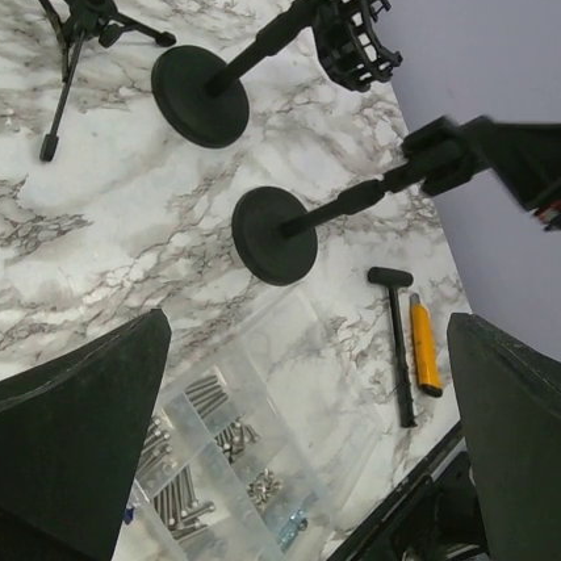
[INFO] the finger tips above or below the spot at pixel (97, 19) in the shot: below
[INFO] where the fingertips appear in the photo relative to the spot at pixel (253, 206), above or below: below
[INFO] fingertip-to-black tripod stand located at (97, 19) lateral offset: 179 mm left
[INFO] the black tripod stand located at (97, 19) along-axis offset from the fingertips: 323 mm
